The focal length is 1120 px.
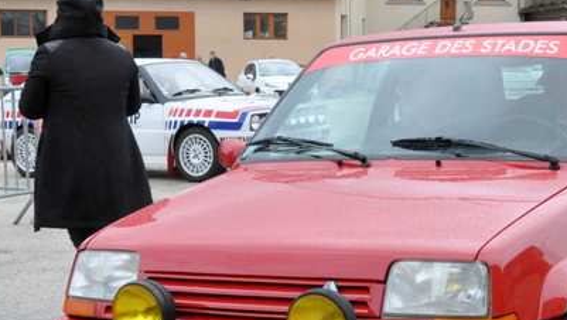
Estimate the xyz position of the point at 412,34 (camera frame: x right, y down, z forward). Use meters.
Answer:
(0.59, -0.57, 5.13)

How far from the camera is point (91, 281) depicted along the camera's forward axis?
384 centimetres

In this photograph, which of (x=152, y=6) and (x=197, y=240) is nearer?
(x=197, y=240)

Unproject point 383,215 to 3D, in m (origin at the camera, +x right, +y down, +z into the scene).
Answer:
(0.33, 0.18, 3.65)

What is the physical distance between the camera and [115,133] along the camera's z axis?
5825 millimetres

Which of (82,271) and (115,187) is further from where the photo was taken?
(115,187)

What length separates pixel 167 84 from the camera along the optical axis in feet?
49.9

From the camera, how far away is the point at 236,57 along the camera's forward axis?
4826 centimetres

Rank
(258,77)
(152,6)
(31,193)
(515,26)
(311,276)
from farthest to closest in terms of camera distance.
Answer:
(152,6), (258,77), (31,193), (515,26), (311,276)

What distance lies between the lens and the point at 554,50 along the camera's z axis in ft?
15.3

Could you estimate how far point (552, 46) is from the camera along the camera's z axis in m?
4.68

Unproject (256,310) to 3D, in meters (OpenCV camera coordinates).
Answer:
(-0.08, 0.47, 3.45)

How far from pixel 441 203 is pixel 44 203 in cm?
270

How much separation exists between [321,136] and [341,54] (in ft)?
1.97

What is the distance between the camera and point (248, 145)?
4.92 meters

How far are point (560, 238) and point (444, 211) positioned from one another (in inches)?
15.1

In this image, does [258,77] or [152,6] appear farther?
[152,6]

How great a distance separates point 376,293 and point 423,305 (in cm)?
14

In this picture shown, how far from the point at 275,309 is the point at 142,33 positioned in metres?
45.5

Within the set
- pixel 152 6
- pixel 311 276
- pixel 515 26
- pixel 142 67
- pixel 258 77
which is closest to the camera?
pixel 311 276

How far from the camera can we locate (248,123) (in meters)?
14.1

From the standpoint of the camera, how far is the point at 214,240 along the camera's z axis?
3.64m

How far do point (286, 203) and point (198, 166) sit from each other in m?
10.9
